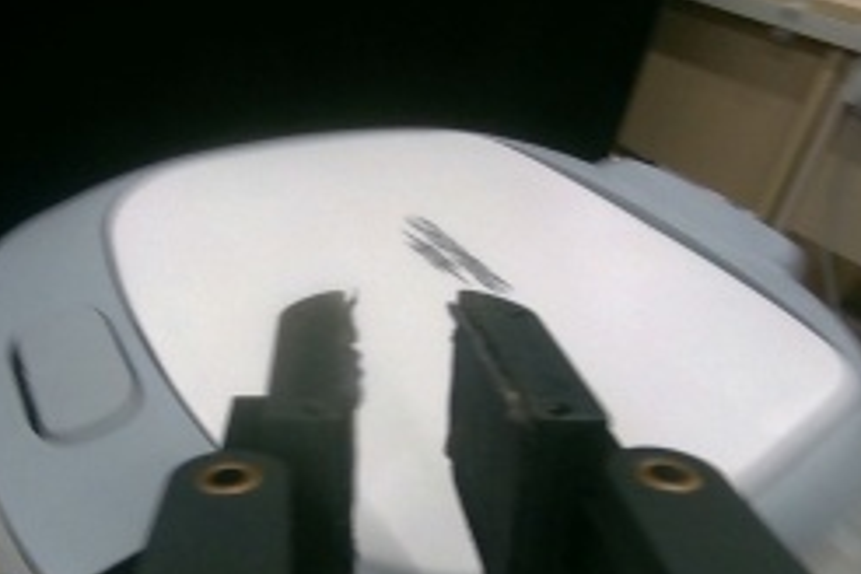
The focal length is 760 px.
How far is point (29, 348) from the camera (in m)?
0.163
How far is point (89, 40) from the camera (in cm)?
102.9
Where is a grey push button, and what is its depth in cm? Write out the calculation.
Location: (68, 372)
Endpoints: (21, 398), (120, 353)
Span in pixels = √((120 - 21)² + (398 - 353)²) = 109 px
Real span ≈ 2.1 cm
Depth = focal length × real span / span in pixels = 760 × 2.1 / 109 = 14.6 cm
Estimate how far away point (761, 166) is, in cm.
150.6
